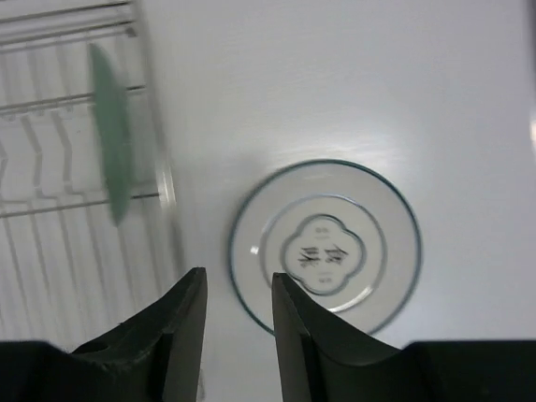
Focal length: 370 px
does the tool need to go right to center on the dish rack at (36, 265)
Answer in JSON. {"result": false}
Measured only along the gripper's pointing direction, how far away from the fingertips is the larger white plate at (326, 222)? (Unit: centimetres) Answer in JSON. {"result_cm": 17.9}
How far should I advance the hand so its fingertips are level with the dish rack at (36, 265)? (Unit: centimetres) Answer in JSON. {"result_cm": 15.7}
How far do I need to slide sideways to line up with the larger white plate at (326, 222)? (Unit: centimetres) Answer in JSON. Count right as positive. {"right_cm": 9.4}
